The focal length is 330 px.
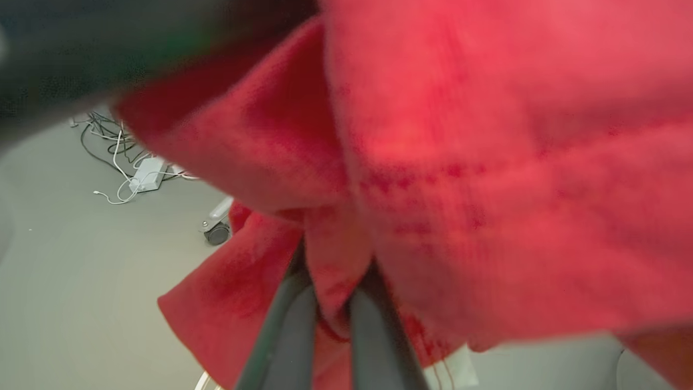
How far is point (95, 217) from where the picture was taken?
1007mm

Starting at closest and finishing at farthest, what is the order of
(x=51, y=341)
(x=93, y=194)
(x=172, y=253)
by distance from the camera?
(x=51, y=341), (x=172, y=253), (x=93, y=194)

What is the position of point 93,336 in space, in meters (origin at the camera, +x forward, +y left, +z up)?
(0.660, 0.550, -0.306)

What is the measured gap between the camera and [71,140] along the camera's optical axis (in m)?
1.511

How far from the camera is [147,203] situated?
3.445 feet

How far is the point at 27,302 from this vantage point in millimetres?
745

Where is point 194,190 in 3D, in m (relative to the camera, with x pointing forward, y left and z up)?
(1.092, 0.518, 0.016)

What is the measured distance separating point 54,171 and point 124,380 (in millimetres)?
1159

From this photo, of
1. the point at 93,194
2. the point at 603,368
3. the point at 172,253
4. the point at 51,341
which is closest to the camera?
the point at 603,368

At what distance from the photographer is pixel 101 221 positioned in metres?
0.982

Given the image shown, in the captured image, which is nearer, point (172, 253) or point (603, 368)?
point (603, 368)

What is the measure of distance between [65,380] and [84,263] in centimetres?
35.6

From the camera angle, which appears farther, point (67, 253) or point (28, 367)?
point (67, 253)

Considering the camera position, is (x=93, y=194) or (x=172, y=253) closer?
(x=172, y=253)

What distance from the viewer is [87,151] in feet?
4.580

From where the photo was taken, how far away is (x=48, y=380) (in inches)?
22.94

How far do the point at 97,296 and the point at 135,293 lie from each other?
9.6cm

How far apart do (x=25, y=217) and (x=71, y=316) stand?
60.8cm

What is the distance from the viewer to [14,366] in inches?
23.93

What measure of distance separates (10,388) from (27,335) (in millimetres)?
130

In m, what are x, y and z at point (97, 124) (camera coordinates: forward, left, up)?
(1.560, 1.235, 0.351)

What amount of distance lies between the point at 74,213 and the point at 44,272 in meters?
0.278

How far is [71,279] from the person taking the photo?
0.797m
